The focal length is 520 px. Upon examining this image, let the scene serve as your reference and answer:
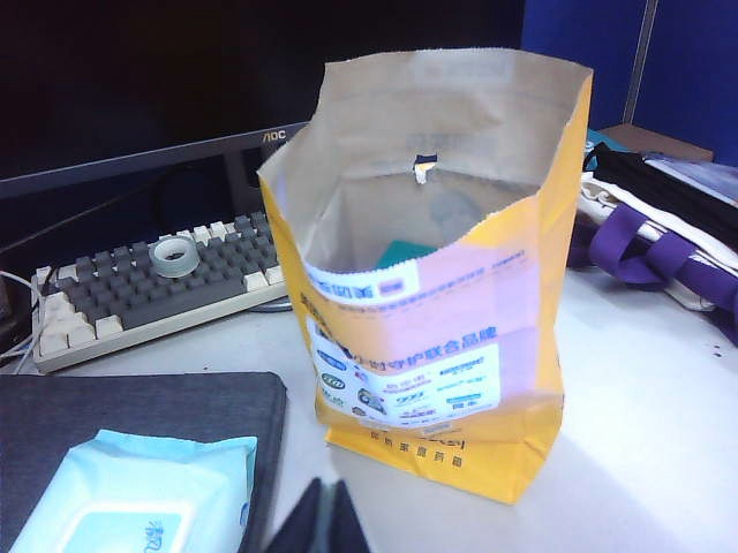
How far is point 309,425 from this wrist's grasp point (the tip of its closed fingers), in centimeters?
35.2

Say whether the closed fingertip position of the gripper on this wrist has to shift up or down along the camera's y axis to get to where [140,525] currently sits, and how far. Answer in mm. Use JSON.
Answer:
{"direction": "down", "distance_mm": 100}

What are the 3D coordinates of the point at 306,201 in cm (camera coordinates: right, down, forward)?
(-4.0, -4.2, 28.4)

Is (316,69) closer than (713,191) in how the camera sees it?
Yes

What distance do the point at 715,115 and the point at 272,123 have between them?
680 millimetres

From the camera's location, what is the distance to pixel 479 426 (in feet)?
1.127

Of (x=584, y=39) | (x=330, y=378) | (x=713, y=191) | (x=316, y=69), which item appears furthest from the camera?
(x=584, y=39)

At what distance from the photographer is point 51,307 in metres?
0.514

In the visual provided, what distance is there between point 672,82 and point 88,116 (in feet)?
2.741

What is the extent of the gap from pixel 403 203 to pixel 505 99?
3.74 inches

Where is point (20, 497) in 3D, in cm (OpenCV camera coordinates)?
(-24.7, 15.1, 36.0)

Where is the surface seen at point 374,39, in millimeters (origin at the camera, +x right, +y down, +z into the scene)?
(-5, -233, 514)

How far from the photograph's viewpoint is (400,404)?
0.271m

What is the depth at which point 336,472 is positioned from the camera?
0.394m

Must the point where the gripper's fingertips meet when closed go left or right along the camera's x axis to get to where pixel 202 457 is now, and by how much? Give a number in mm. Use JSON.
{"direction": "left", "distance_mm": 103}

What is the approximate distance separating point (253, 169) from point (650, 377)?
47.1 centimetres

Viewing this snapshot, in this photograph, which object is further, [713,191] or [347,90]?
[713,191]

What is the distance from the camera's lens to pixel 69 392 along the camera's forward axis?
0.439m

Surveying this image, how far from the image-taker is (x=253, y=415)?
16.29 inches

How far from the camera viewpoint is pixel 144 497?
1.008ft

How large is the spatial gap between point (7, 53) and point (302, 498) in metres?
0.393

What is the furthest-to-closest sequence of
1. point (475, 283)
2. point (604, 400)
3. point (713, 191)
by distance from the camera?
1. point (713, 191)
2. point (604, 400)
3. point (475, 283)

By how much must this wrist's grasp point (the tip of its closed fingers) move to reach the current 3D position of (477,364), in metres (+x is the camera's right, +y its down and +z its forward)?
(0.059, 0.005, 0.165)

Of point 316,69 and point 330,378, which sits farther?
point 316,69

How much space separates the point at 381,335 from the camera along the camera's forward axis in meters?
0.226

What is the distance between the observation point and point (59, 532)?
0.292 metres

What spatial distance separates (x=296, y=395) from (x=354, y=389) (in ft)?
0.604
